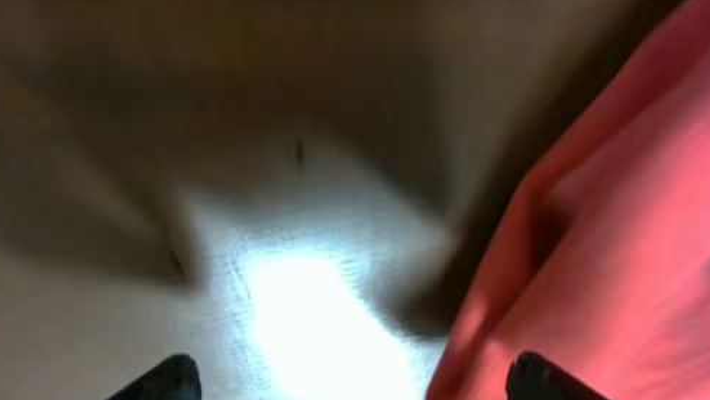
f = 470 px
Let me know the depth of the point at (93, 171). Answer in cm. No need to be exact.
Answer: 10
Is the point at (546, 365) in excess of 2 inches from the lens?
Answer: Yep
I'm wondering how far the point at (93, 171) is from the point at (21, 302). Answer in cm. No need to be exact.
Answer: 4
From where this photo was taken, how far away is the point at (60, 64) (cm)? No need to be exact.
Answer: 9
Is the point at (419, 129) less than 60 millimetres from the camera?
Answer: Nope
